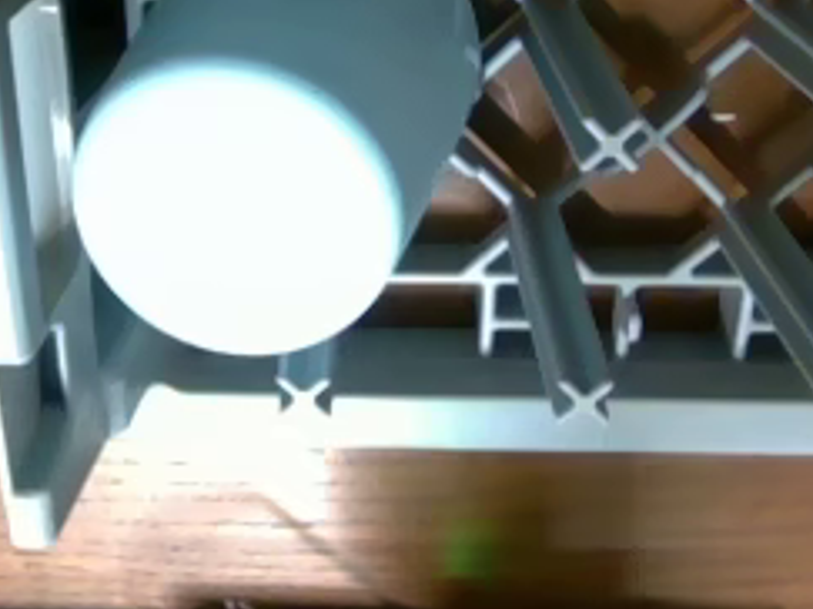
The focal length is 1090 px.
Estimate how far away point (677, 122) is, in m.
0.253
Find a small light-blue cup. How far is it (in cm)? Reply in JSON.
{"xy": [255, 142], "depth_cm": 17.2}
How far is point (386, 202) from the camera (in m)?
0.175
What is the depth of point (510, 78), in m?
0.273
